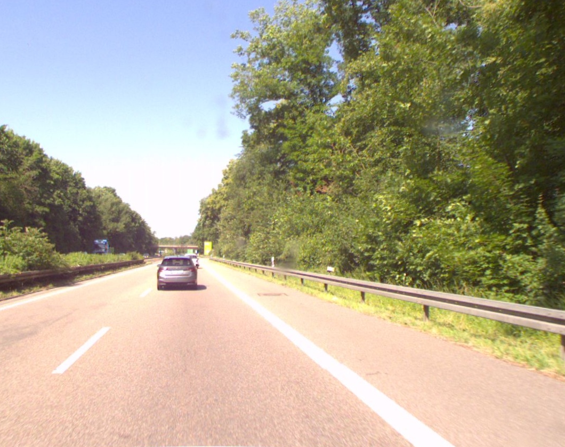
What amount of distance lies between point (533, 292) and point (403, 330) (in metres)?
2.71

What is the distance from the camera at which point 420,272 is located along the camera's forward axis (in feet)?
51.2

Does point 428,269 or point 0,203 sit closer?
point 428,269

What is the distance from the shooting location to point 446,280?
50.1 ft

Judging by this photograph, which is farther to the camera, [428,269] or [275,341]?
[428,269]

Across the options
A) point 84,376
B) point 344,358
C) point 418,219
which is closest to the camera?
point 84,376

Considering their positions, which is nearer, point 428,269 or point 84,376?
point 84,376

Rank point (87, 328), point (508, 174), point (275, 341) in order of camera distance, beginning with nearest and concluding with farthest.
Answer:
1. point (275, 341)
2. point (87, 328)
3. point (508, 174)

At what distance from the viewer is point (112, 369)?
21.3ft

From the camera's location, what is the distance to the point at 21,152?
72344 millimetres

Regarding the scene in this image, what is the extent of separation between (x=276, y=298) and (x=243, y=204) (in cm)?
4165

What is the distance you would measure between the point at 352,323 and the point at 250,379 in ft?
17.3

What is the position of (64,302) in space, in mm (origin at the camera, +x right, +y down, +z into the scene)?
(-6964, 2480, 15358)

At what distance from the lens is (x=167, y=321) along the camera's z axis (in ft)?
37.3

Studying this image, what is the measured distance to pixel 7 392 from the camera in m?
5.19

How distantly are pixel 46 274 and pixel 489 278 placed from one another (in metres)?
18.8

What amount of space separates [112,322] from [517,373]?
7.76 metres

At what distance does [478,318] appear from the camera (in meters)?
11.0

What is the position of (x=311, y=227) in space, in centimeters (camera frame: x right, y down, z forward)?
(149, 31, 3370)

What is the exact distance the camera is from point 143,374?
6.29 m

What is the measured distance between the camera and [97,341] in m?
8.49

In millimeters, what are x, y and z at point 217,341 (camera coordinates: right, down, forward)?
(-1180, 2040, 8927)

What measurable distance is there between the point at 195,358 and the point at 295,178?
3771 centimetres
